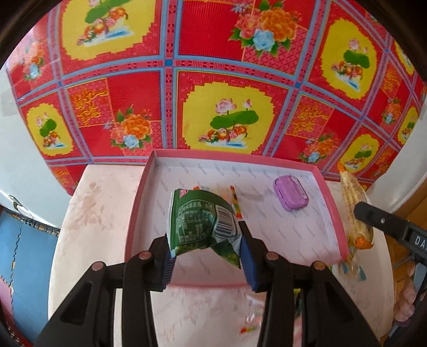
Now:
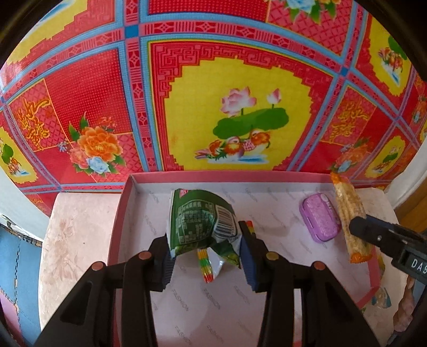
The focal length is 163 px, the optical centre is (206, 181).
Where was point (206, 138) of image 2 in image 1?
[206, 127]
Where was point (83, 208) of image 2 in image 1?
[112, 174]
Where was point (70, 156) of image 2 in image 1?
[111, 133]
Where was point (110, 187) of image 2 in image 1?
[135, 160]
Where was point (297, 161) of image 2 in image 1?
[269, 149]
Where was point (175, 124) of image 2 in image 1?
[188, 118]
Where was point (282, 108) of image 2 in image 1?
[253, 111]
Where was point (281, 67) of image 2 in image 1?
[251, 86]
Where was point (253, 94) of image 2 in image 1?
[234, 102]
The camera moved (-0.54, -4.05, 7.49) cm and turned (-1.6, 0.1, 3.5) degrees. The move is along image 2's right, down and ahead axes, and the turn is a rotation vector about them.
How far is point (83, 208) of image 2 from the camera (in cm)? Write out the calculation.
Match in image 1: (112, 174)
Lens distortion: too large to triangulate
Depth ≈ 14.9 cm
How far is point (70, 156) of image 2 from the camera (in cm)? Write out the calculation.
Match in image 1: (111, 133)
Lens distortion: too large to triangulate
Depth ≈ 11.6 cm
